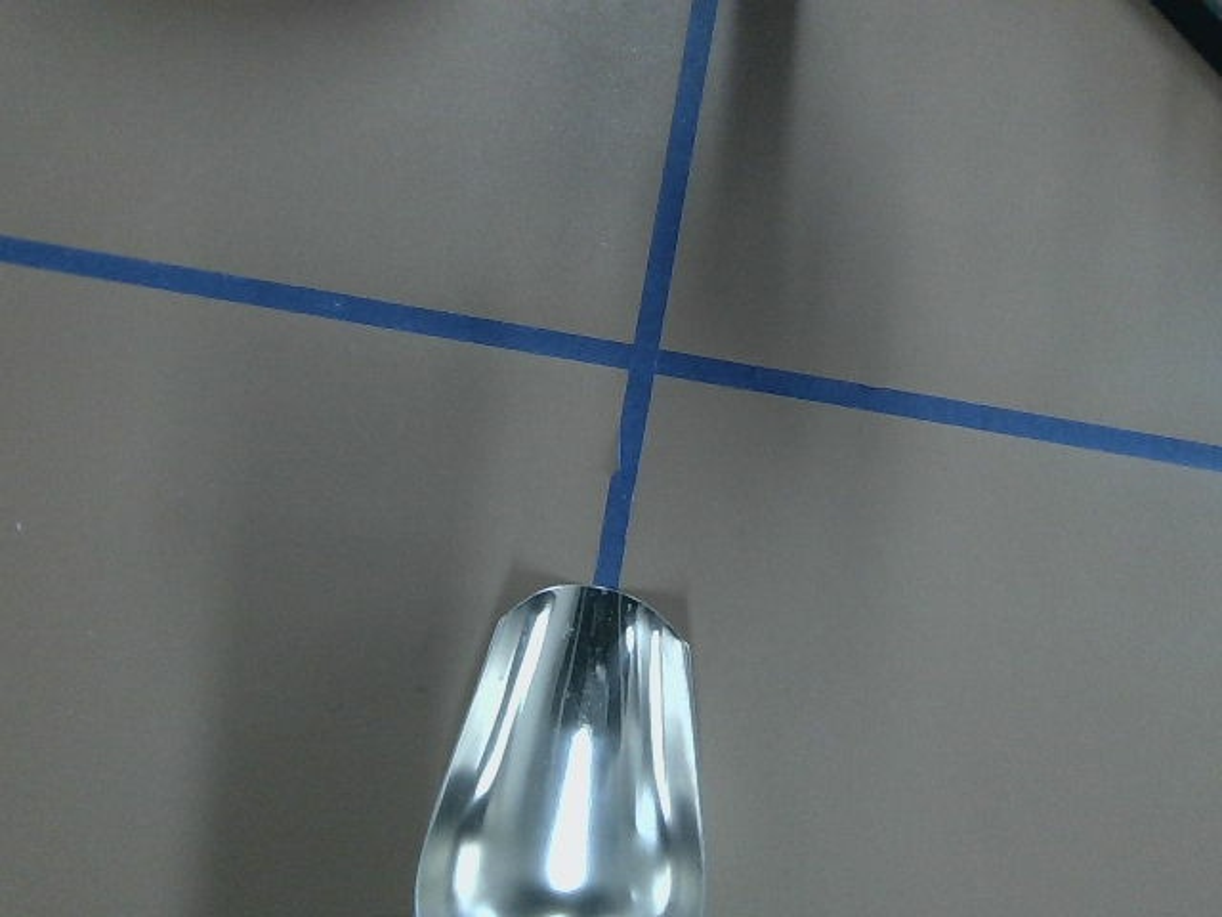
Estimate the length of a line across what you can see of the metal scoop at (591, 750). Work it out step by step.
Actual size ≈ 8.7 cm
Edge pixels: (455, 750), (695, 750)
Apparent size = 695 − 455 = 240 px
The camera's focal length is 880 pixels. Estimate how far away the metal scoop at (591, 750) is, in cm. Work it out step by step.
Distance = focal length × actual size / apparent size = 880 × 8.7 / 240 = 31.9 cm
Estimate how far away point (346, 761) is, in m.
0.333
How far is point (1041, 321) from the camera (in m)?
0.350
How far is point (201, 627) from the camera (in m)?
0.331
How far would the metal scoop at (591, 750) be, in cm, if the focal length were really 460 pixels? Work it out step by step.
Distance = focal length × actual size / apparent size = 460 × 8.7 / 240 = 16.7 cm
